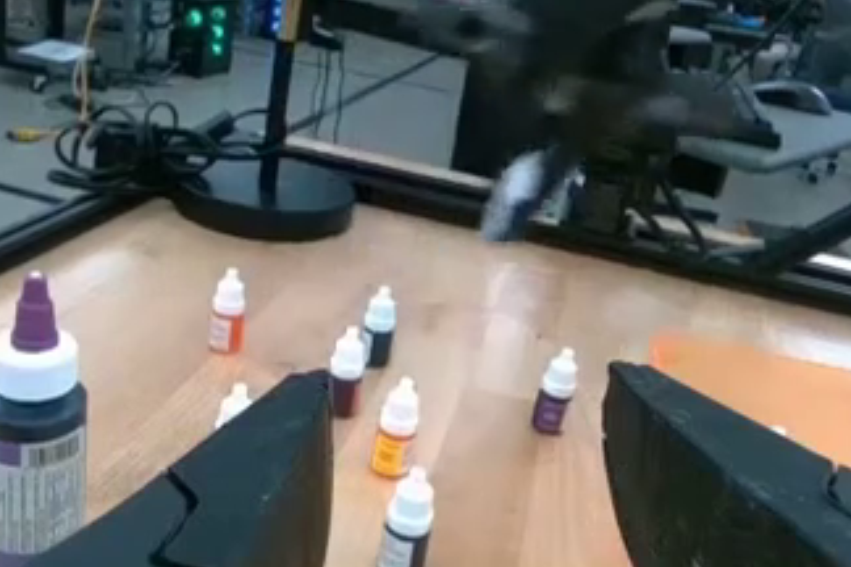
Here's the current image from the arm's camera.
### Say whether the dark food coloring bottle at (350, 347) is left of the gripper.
Yes.

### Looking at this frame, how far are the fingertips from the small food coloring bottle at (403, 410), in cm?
29.4 centimeters.

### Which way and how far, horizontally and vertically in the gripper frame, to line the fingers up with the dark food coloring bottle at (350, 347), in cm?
Left: 2.8 centimeters and down: 14.5 centimeters.

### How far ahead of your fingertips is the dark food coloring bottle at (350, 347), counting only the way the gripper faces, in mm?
296 millimeters.

